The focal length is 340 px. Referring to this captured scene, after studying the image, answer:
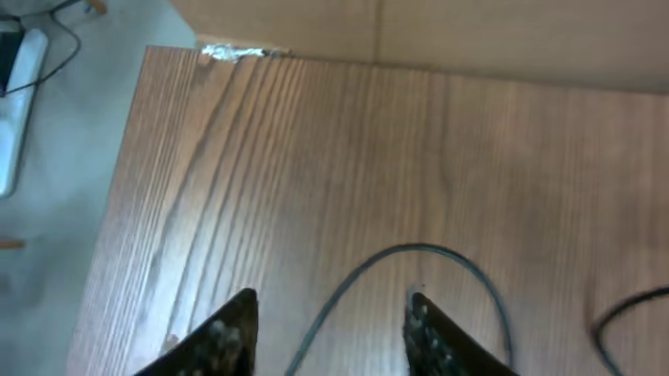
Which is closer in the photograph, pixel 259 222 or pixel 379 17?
pixel 379 17

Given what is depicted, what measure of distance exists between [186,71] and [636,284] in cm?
36.6

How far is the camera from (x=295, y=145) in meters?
0.263

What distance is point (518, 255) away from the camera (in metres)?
0.231

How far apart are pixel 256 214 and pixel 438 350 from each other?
0.680ft

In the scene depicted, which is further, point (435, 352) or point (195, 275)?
point (195, 275)

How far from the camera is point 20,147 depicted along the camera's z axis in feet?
3.595

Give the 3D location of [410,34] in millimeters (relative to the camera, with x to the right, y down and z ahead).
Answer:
(52, -107, 236)

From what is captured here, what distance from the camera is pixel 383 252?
242 millimetres

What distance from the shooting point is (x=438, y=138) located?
0.250 metres

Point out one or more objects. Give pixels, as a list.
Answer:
- cable arch (418, 247)

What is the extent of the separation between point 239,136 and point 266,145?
0.023 meters

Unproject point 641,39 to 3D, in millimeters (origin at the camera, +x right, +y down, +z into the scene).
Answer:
(186, -91, 205)

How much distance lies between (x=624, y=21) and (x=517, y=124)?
0.079 meters

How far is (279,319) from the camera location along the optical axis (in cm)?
24.3

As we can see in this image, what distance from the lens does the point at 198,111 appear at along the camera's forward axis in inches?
10.93

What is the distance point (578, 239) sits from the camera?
0.747 ft

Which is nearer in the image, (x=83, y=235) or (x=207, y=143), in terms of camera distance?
(x=207, y=143)
